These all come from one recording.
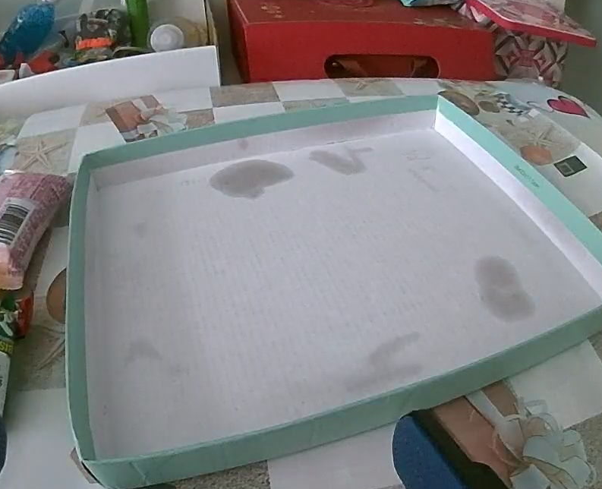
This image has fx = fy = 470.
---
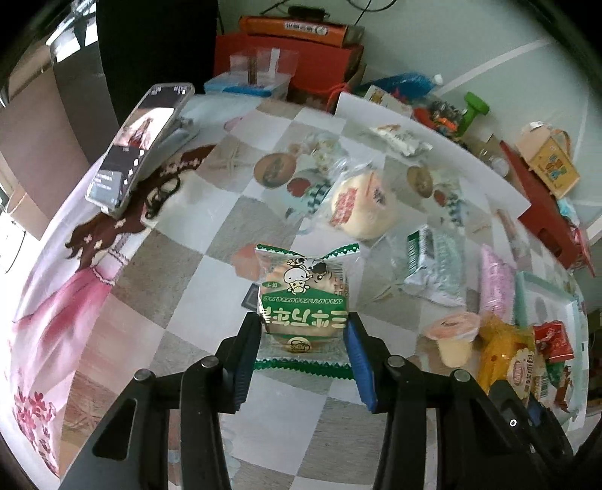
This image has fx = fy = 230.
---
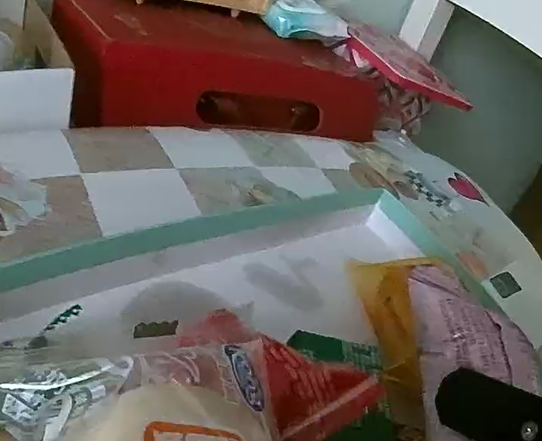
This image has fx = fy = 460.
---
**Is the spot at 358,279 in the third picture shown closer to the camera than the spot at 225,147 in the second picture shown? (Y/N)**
N

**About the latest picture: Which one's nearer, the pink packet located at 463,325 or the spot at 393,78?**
the pink packet located at 463,325

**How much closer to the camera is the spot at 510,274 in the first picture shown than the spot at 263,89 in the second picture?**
5.5 cm

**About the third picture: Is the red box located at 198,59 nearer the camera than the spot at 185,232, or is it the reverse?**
the spot at 185,232

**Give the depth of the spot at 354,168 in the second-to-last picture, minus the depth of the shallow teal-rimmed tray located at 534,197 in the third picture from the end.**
-12.2 cm

